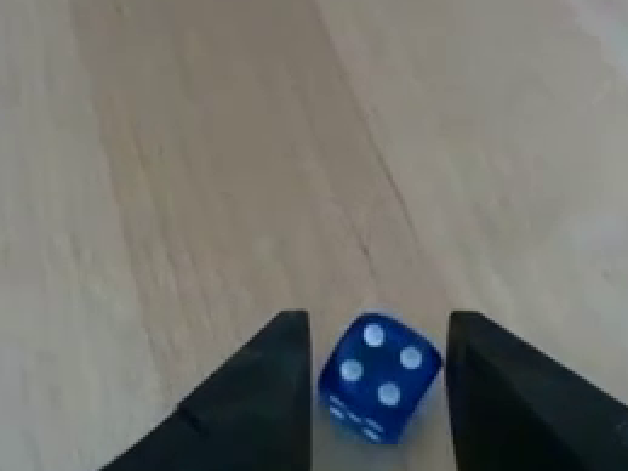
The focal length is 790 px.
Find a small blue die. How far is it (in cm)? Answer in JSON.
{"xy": [384, 362], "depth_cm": 11.3}
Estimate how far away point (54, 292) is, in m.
0.132
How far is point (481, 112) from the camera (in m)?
0.151
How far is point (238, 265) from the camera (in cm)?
13.4
